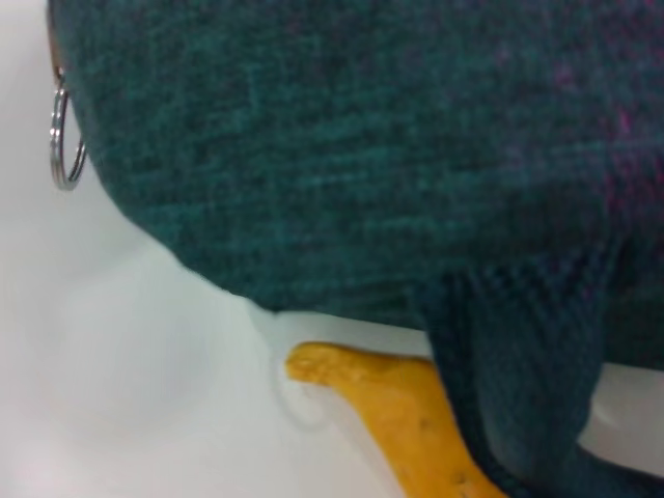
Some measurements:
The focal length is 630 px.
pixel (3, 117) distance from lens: 27 cm.
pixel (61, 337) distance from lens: 24 cm.
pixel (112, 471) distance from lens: 22 cm.
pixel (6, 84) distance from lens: 27 cm.
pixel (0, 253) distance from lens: 25 cm.
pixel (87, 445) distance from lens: 23 cm.
